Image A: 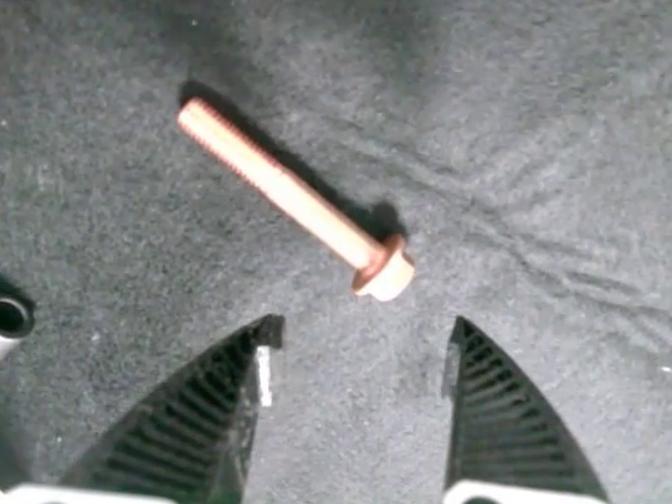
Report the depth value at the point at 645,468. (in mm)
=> approximately 219 mm
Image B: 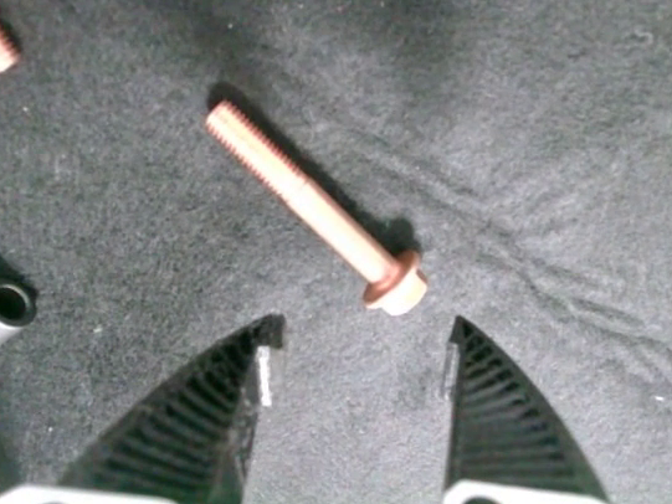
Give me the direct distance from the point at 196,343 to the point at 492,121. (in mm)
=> approximately 116 mm
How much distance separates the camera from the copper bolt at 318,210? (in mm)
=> approximately 158 mm
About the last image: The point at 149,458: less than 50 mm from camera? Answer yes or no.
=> no
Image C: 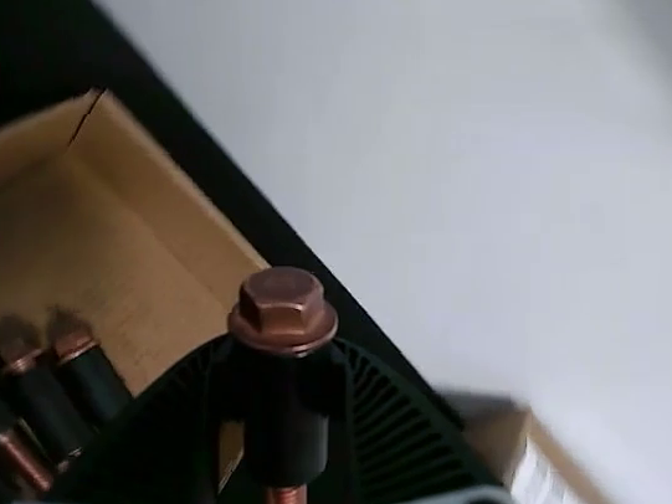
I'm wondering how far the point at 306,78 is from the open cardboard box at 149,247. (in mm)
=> approximately 113 mm
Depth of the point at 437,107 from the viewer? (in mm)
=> approximately 262 mm
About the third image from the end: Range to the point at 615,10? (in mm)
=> approximately 141 mm
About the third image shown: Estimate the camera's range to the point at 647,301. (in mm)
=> approximately 273 mm
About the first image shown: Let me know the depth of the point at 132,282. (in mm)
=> approximately 177 mm
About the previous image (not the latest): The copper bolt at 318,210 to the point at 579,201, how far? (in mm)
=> approximately 74 mm
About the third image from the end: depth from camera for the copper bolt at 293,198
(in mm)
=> approximately 157 mm
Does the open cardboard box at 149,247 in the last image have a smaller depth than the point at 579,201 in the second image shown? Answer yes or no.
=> no
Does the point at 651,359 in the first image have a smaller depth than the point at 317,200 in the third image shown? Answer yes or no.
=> yes
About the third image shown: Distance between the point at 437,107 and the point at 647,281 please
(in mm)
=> approximately 126 mm
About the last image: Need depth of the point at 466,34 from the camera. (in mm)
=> approximately 242 mm
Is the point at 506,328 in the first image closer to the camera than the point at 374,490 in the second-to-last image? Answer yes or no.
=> yes
